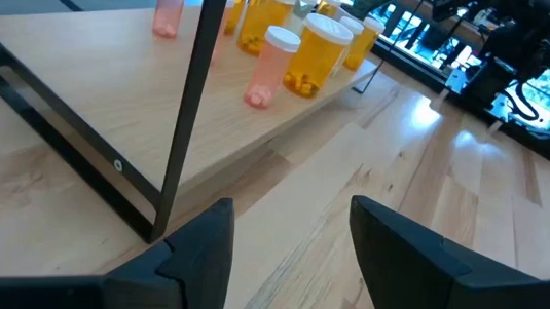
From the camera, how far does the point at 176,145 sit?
149 mm

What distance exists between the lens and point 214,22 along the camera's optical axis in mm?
104

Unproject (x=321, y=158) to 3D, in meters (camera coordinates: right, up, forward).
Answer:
(0.047, -0.004, 0.340)

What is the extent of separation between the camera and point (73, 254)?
178 millimetres

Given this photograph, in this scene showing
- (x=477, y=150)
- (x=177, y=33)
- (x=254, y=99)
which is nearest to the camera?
(x=254, y=99)

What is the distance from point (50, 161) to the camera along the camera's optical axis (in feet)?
0.70

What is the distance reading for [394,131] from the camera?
45.3 cm

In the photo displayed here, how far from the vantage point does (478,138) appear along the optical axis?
55.8 cm

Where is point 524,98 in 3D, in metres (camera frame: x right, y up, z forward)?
(0.459, 0.104, 0.626)

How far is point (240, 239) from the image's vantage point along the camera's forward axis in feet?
0.75

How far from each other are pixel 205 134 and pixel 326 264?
127mm

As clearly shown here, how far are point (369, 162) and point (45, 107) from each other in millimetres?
308

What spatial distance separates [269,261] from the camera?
0.741ft

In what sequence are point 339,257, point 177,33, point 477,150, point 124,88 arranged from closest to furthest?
point 124,88 < point 339,257 < point 177,33 < point 477,150

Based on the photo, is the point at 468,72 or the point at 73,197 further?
the point at 468,72

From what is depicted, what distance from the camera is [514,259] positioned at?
34.1 centimetres

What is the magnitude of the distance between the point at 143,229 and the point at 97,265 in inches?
1.26

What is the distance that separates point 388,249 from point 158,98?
7.84 inches

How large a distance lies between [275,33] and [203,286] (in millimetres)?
213

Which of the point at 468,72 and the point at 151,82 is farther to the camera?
the point at 468,72

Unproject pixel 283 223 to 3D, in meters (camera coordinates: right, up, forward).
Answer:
(0.006, -0.053, 0.256)

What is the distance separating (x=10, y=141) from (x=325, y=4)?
0.36m

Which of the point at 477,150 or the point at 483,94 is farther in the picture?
the point at 483,94
